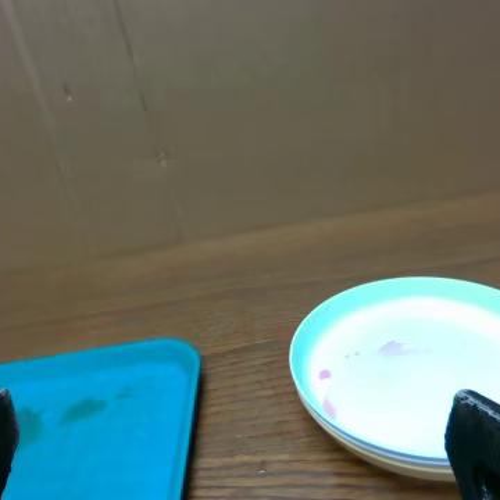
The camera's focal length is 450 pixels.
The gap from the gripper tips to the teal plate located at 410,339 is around 29.7 cm.
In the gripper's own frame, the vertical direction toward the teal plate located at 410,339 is down.
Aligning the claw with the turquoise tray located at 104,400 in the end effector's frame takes 10.6 cm left and 20.3 cm down.
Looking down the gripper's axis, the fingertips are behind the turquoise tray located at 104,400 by 21.8 cm.
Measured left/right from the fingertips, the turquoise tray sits 10.6 cm left.
